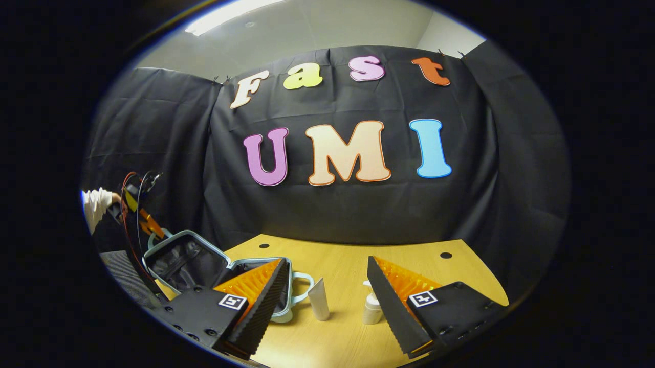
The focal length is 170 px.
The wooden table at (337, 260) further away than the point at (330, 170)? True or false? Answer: false
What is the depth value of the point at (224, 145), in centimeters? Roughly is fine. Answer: 86 centimeters, roughly.
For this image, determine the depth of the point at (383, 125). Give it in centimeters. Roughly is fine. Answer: 68 centimeters, roughly.
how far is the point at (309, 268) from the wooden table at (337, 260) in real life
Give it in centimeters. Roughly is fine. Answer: My estimate is 13 centimeters.
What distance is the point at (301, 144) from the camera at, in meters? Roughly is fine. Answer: Close to 0.77 meters.
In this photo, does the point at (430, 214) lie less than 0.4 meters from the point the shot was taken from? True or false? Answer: false
